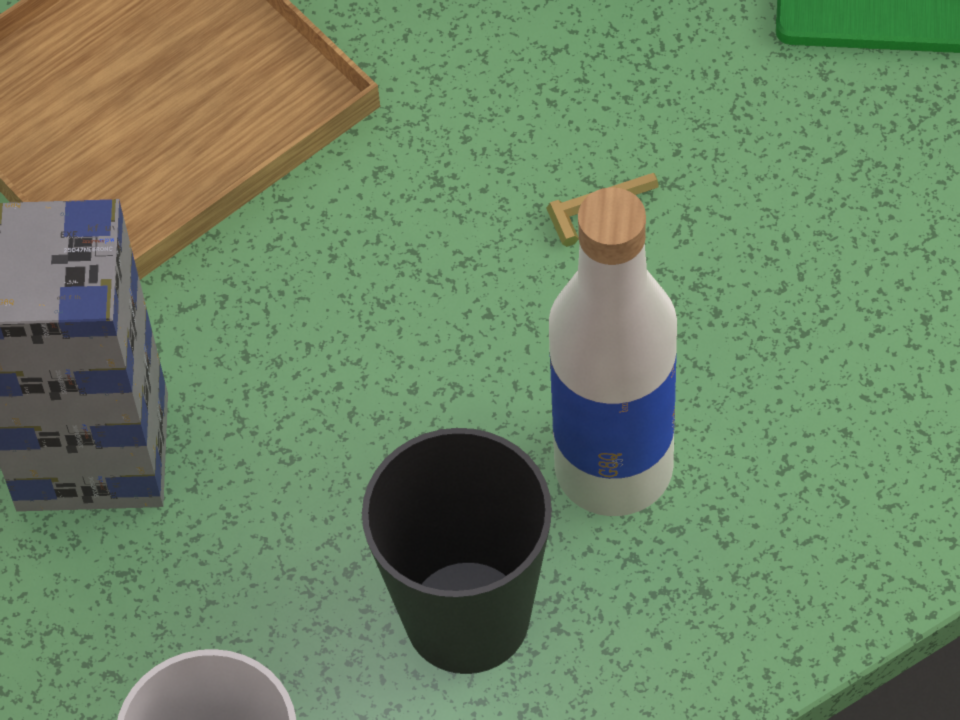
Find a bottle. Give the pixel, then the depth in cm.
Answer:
(613, 365), 147.8 cm

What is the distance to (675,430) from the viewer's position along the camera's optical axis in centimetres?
162.5

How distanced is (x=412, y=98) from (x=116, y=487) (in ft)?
0.940

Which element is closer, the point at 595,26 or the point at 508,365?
the point at 508,365

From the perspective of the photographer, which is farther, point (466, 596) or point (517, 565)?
point (517, 565)

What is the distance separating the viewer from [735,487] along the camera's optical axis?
1608mm

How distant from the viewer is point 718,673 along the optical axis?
1557mm

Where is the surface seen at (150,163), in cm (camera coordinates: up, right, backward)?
(10.5, -17.6, -171.6)

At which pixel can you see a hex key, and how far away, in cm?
(571, 207), 168.6 cm

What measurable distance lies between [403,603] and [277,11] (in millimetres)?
413

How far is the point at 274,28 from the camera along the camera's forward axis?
5.767 ft

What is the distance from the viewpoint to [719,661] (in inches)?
61.43

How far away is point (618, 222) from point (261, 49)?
0.396 m

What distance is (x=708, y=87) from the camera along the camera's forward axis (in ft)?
5.677

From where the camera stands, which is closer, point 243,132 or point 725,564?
point 725,564

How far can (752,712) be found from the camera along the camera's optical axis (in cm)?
154.6

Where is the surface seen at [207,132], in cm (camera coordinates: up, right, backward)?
(12.2, -14.7, -172.5)

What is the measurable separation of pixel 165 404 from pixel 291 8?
24.6cm

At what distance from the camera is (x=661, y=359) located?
4.879 ft
